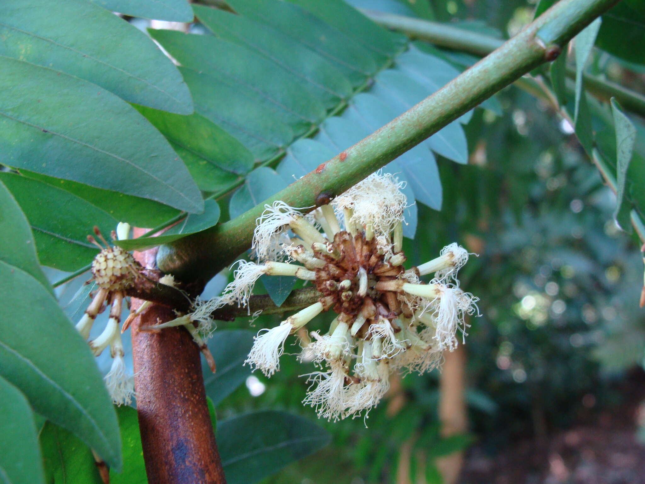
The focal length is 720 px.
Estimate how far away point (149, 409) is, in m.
0.140
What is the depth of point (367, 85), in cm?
20.9
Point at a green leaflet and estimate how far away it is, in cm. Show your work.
Pixel: (246, 75)
Edge pixels: (151, 30), (323, 118)
Span in the image = √((323 − 151)² + (118 − 30)²) = 193 px
Actual span ≈ 5.1 cm
Distance from the camera = focal length × actual span ÷ span in the image = 720 × 5.1 ÷ 193 = 19.0 cm
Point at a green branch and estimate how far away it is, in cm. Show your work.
Pixel: (268, 305)
Edge pixels: (210, 315), (321, 295)
Span in the image = √((321 − 210)² + (315 − 295)²) = 113 px
Actual span ≈ 2.3 cm
Distance from the camera = focal length × actual span ÷ span in the image = 720 × 2.3 ÷ 113 = 14.7 cm
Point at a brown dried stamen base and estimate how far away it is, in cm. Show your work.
Pixel: (357, 279)
Edge pixels: (333, 242), (395, 330)
Span in the image = √((395 − 333)² + (330 − 242)²) = 108 px
Actual span ≈ 2.1 cm
Distance from the camera = focal length × actual span ÷ span in the image = 720 × 2.1 ÷ 108 = 14.0 cm
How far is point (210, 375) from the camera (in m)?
0.199
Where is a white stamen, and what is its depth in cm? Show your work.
Pixel: (277, 339)
Edge pixels: (251, 368), (318, 302)
Span in the image = √((318 − 251)² + (368 − 302)²) = 94 px
Actual span ≈ 2.0 cm
Distance from the camera = focal length × actual span ÷ span in the image = 720 × 2.0 ÷ 94 = 15.3 cm
